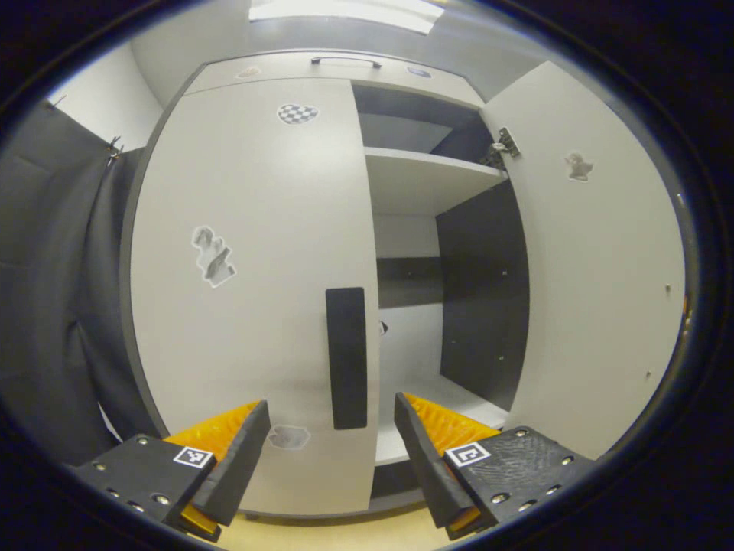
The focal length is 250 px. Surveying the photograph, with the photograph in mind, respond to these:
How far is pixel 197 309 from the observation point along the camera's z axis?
0.16m

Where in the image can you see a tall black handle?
(346, 356)

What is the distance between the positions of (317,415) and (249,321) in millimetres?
111

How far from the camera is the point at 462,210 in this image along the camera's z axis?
0.43 meters

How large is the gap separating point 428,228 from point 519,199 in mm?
261

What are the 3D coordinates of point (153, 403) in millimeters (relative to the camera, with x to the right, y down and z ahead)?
(-208, 150, 141)

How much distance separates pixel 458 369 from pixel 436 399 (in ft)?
0.30

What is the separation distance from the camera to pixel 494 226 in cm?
35.2

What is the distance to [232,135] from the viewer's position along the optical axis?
0.18 metres

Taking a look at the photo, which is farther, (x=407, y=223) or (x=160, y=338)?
(x=407, y=223)

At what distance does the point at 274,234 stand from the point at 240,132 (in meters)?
0.13

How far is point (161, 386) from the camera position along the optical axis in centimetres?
14.7

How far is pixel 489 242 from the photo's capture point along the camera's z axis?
371 mm

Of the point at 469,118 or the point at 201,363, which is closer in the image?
the point at 201,363

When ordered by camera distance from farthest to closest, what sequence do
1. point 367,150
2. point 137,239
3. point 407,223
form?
point 407,223 > point 367,150 > point 137,239

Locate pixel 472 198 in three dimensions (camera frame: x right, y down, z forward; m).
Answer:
(0.194, -0.155, 0.394)

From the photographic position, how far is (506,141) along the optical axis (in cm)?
26.4

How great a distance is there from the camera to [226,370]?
0.542 feet
